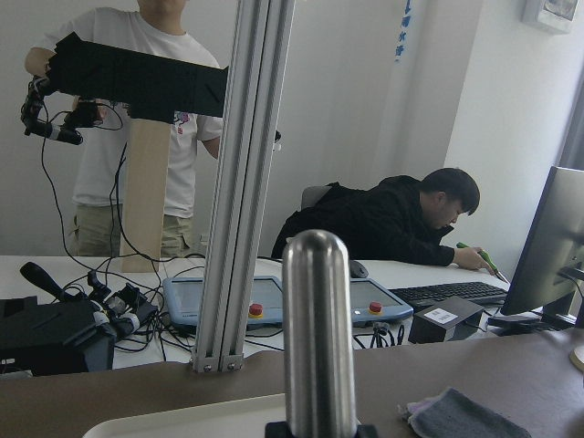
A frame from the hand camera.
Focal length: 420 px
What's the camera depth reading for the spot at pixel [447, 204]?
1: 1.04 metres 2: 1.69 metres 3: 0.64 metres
2
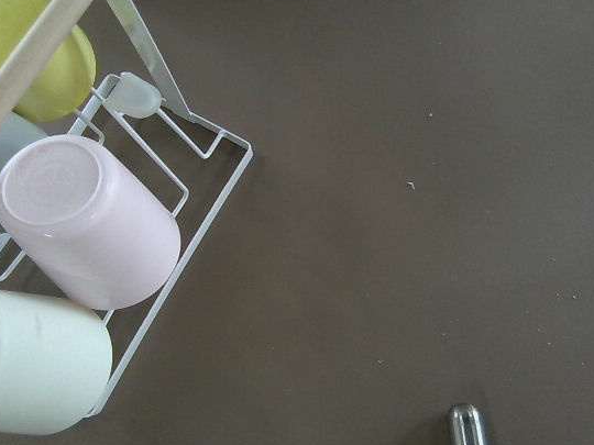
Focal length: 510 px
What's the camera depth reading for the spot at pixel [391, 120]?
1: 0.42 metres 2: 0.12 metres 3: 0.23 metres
1
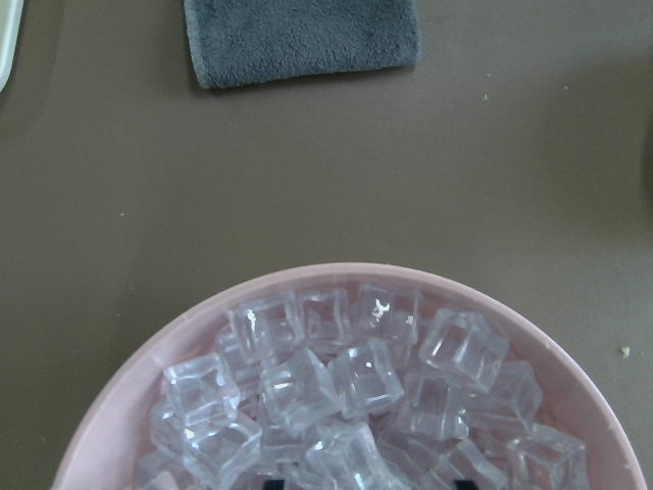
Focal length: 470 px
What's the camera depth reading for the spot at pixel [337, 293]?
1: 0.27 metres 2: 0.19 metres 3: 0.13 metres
2
